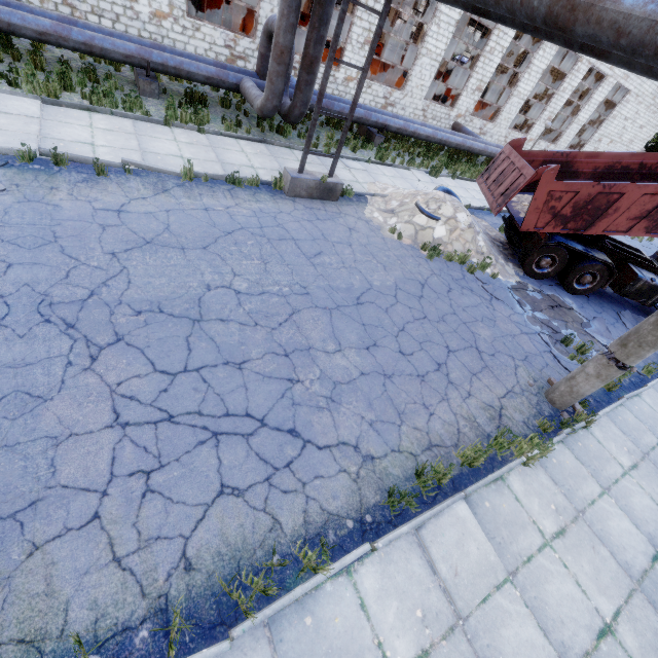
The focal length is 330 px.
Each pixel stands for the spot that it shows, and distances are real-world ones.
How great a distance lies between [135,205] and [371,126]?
1238 centimetres

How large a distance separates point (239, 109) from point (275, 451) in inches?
541

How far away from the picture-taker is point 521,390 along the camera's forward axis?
6957 millimetres

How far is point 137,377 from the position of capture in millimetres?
4426

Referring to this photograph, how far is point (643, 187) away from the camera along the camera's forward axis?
28.6ft

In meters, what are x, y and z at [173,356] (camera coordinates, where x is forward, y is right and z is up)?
(4.82, -2.28, -0.40)

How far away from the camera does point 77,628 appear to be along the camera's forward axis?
2791 mm

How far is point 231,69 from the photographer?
1227 cm

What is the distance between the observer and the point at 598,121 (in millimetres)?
29734

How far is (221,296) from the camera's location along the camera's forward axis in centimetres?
595

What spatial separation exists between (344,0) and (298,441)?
8.73 m

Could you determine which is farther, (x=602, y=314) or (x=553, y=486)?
(x=602, y=314)

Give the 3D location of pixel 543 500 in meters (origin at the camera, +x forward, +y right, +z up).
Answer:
(5.24, 3.41, -2.73)

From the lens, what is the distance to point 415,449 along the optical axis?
5.10m

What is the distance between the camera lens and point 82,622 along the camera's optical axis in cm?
282

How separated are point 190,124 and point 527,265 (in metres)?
11.7

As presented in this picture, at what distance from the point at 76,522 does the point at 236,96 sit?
1596 cm

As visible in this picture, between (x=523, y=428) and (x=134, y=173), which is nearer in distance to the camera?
(x=523, y=428)

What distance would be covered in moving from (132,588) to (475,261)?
10.9 metres

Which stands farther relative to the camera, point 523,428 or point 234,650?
point 523,428

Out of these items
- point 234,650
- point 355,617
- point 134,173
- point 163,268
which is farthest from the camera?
point 134,173

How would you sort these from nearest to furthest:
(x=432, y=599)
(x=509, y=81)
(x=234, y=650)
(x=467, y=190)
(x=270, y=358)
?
(x=234, y=650), (x=432, y=599), (x=270, y=358), (x=467, y=190), (x=509, y=81)

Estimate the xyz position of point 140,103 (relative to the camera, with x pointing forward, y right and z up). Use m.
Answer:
(9.89, -5.67, 6.78)
